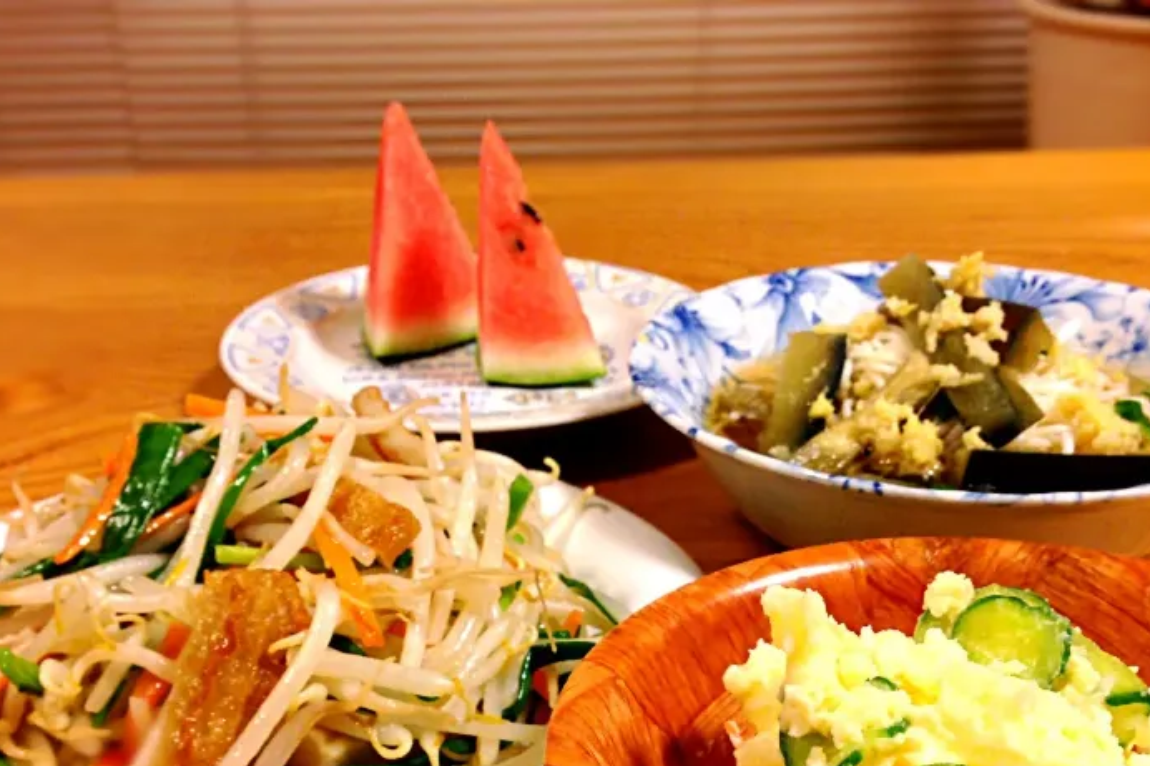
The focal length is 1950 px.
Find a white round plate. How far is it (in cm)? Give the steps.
Pixel: (447, 374)
Opposite edges: (218, 351), (690, 294)
Apparent size = sqrt((690 - 218)**2 + (351 - 294)**2) = 475 px
True size ~ 16.2 cm
Distance from the camera = focal length * true size / apparent size = 1950 * 16.2 / 475 = 66.5 cm
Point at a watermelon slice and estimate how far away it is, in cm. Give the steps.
Pixel: (525, 286)
Opposite edges: (486, 127), (549, 383)
Apparent size = sqrt((549 - 486)**2 + (383 - 127)**2) = 264 px
True size ~ 8.8 cm
Distance from the camera = focal length * true size / apparent size = 1950 * 8.8 / 264 = 65.0 cm
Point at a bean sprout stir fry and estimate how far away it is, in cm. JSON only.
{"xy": [246, 635], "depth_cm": 44.6}
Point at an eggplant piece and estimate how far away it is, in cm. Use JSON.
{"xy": [1064, 471], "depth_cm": 47.6}
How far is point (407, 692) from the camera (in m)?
0.453
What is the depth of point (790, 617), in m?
0.373
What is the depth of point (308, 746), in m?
0.443
